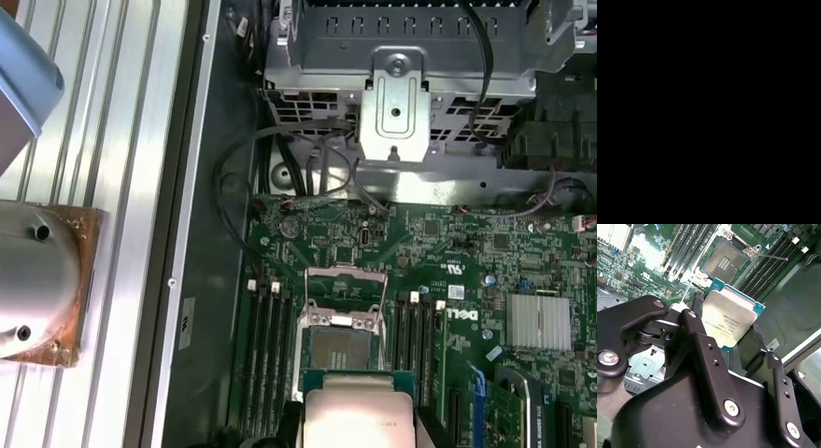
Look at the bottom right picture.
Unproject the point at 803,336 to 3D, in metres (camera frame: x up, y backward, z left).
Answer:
(0.000, -0.202, -0.104)

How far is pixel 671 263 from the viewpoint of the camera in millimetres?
285

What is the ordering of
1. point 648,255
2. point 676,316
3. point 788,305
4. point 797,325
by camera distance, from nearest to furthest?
point 676,316 < point 797,325 < point 788,305 < point 648,255

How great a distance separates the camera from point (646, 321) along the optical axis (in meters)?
0.096

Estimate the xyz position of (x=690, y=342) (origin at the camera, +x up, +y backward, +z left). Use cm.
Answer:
(-0.3, -9.3, 0.9)

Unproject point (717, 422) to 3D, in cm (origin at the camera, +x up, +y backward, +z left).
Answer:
(-2.9, -6.1, -0.3)

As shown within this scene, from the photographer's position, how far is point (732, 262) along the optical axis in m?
0.281

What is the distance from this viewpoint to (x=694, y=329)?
0.102 m

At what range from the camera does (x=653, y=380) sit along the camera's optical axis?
1.084 feet

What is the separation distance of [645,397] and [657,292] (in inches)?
11.01

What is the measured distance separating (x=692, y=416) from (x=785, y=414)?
4.0 centimetres

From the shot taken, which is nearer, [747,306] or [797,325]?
[747,306]

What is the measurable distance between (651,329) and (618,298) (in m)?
0.265

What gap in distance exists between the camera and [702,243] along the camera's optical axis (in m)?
0.267

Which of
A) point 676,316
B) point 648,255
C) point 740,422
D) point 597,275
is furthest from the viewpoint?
point 597,275

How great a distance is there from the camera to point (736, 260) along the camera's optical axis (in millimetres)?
279

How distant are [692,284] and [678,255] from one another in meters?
0.050

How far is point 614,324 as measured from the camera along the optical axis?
0.077m

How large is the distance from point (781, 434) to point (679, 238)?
27.4cm

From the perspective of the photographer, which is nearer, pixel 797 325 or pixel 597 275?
pixel 797 325

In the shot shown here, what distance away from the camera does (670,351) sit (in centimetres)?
12.0

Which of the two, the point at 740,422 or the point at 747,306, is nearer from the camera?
the point at 740,422

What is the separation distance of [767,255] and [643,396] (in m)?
0.270
